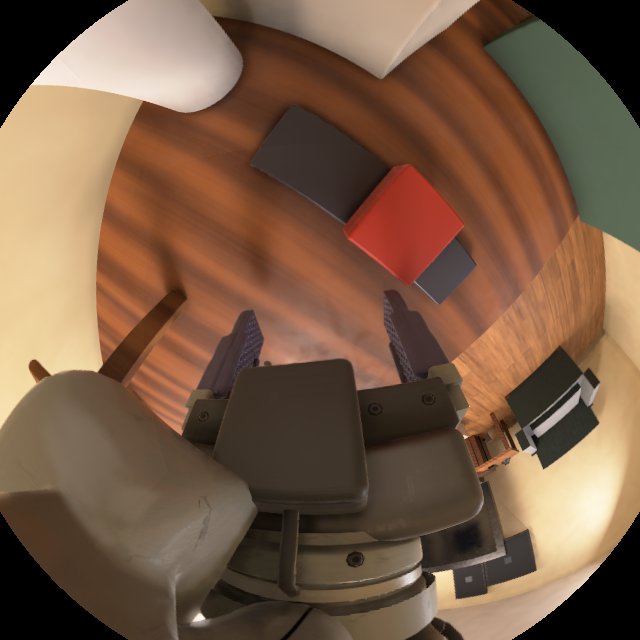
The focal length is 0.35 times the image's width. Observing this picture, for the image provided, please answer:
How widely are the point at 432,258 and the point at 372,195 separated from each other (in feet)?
0.17

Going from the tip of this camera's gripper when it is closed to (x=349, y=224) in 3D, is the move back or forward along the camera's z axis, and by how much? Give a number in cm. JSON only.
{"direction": "back", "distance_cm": 3.4}

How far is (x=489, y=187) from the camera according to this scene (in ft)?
0.40

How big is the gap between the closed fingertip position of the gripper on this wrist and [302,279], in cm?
3.5

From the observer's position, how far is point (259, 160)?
0.367 ft

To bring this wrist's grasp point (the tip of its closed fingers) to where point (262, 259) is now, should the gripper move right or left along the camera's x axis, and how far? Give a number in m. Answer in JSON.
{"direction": "left", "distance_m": 0.043}

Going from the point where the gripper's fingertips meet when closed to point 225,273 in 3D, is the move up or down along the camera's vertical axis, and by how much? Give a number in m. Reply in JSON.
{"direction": "up", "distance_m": 0.035}

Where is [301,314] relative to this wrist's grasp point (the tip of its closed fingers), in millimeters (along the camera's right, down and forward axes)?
(-16, -2, 32)

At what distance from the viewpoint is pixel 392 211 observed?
10.4cm

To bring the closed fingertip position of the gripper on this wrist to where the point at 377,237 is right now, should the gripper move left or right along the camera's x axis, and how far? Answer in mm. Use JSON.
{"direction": "right", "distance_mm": 31}

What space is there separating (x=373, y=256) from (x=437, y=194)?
52 millimetres

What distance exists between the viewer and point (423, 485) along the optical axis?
4.1cm

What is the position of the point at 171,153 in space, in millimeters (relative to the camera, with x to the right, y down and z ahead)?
(-111, -125, 109)

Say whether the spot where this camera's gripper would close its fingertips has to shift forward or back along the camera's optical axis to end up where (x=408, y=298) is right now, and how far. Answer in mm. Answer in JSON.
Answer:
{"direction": "forward", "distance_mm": 23}

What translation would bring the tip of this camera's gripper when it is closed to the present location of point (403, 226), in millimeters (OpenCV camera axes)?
(45, -48, -50)

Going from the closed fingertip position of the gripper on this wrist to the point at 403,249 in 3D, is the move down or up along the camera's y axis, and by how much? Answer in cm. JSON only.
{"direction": "up", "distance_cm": 3.7}

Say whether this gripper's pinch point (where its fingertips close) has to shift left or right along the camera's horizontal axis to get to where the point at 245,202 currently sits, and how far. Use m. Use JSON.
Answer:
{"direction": "left", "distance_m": 0.052}

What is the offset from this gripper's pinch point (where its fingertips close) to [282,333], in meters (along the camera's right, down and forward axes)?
(-0.034, 0.015, 0.044)

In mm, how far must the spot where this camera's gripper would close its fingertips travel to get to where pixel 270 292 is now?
49

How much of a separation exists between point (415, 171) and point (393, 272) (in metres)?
0.06
